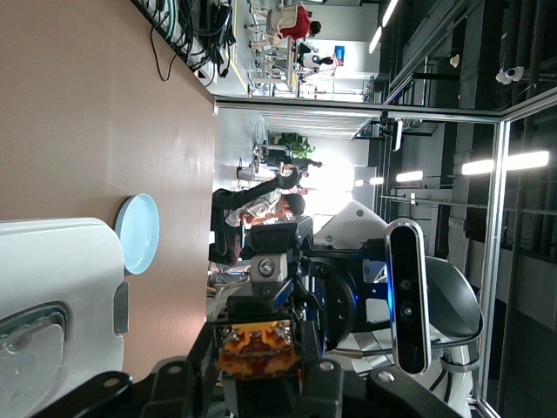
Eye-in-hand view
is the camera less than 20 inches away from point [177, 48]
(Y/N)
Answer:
N
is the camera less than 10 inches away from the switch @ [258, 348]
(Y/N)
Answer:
Y
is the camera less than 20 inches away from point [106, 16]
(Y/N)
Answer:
N
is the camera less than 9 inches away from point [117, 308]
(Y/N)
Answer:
N
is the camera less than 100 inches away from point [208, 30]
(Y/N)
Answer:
Y
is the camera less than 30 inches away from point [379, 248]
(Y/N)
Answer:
Y
